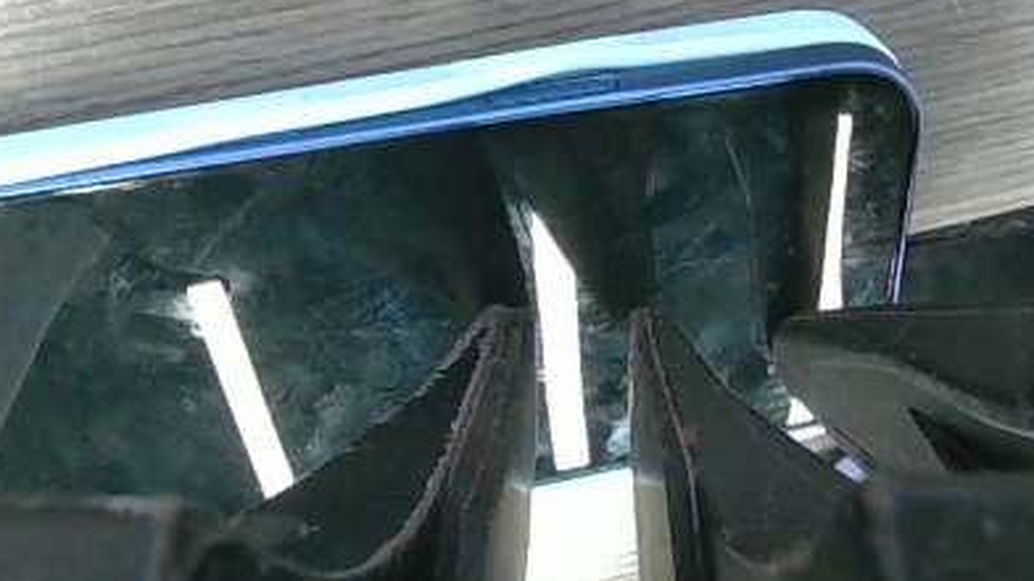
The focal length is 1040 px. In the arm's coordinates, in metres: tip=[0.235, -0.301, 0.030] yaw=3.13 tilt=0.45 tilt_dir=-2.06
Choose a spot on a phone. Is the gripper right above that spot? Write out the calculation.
Phone: at (185, 299)
Where the gripper would land: (571, 309)
Gap right in the picture ≈ -0.053 m
Gap up in the picture ≈ 0.007 m
Picture right, in the arm's axes = (cos(yaw), sin(yaw)) = (cos(3.13), sin(3.13)) = (-1.000, 0.012)
Picture up, in the arm's axes = (-sin(yaw), cos(yaw)) = (-0.012, -1.000)
Move = gap right · picture right + gap up · picture up = -0.053 · (-1.000, 0.012) + 0.007 · (-0.012, -1.000) = (0.053, -0.008) m
Target = tip + move = (0.235, -0.301) + (0.053, -0.008) = (0.288, -0.309) m
Distance to move = √(0.053² + (-0.008)²) = 0.054 m
Lined up (within 0.02 m)? 0.054 ≥ 0.02, so no
